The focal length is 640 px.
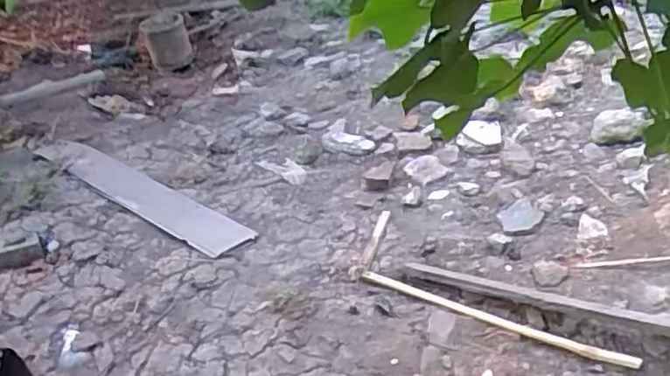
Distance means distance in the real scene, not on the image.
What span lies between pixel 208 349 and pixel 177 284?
7.11 inches

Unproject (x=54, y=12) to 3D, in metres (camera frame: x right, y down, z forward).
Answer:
(-1.170, -0.732, 2.658)

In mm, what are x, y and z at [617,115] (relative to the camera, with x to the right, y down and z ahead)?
(660, -169, 1490)

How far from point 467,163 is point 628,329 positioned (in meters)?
0.591

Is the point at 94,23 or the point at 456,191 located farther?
the point at 94,23

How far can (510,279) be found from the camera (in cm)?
119.0

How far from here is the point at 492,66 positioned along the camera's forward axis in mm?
697

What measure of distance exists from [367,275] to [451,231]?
0.216 m

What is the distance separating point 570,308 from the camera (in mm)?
1049

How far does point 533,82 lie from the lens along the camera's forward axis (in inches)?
67.76

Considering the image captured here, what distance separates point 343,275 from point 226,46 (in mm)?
1352

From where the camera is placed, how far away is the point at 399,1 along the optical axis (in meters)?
0.648

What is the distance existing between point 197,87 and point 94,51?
539 mm

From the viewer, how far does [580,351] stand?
102.0cm

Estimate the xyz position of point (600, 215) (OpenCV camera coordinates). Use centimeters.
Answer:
(54.3, 5.6, 130.3)

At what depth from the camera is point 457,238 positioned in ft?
4.262

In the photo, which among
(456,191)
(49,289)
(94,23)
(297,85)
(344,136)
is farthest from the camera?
(94,23)

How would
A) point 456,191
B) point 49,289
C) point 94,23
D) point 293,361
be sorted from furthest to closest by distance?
1. point 94,23
2. point 456,191
3. point 49,289
4. point 293,361

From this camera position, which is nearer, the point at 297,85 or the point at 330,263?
the point at 330,263

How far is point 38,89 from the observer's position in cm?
219.5

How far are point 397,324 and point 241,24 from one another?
158.5 centimetres

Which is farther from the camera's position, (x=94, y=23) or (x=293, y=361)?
(x=94, y=23)

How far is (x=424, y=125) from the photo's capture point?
5.539 ft
